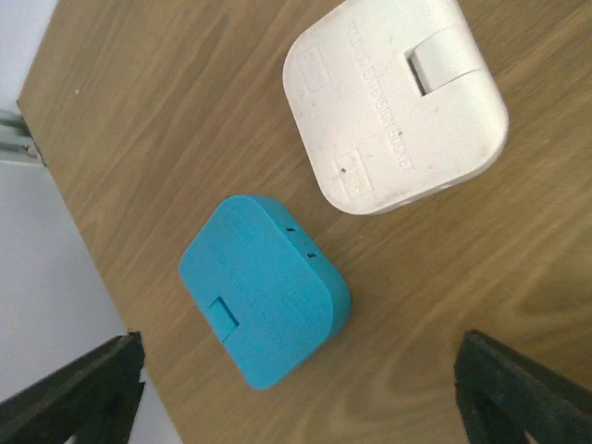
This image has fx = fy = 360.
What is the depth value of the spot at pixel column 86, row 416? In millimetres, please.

Around 67 millimetres.

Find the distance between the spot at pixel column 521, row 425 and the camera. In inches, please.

I'd say 2.5 inches.

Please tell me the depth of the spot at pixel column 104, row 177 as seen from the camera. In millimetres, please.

The spot at pixel column 104, row 177 sits about 209 millimetres away.

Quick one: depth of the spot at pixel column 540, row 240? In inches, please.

It's 4.0 inches away.

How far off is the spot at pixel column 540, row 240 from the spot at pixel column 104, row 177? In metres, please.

That's roughly 0.212 metres.

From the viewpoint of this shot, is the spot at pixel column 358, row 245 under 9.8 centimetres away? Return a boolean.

false

